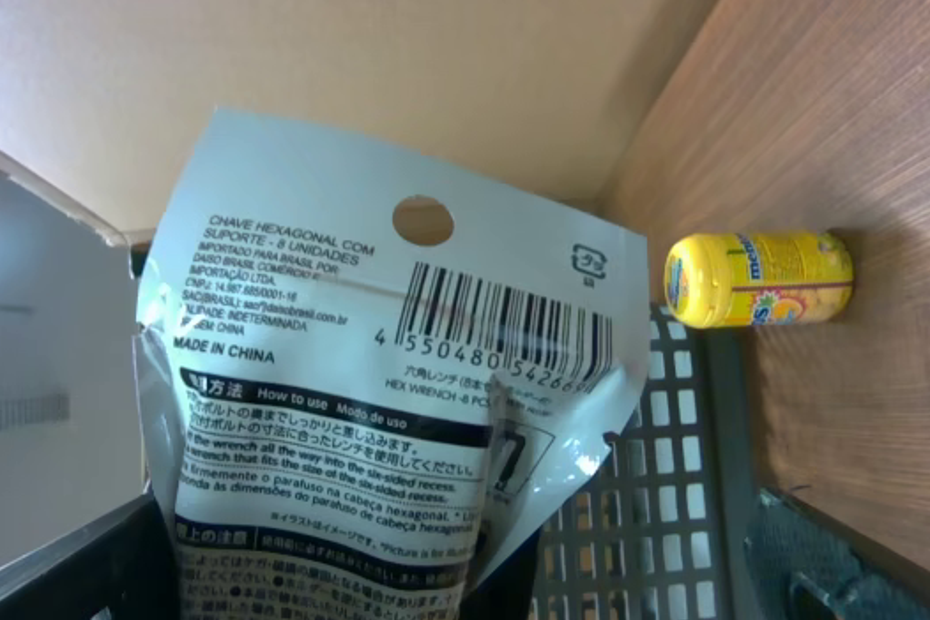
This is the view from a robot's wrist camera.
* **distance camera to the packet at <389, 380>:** 8 cm
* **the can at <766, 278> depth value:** 32 cm
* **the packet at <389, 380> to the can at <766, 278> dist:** 30 cm
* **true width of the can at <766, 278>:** 5 cm
